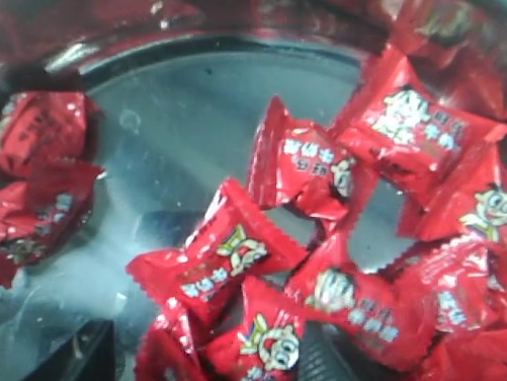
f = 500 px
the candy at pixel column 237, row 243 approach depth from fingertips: 16 millimeters.
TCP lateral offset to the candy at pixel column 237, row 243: Right: 7 millimeters.
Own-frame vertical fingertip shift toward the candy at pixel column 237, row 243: Up.
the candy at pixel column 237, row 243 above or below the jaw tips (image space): Above.
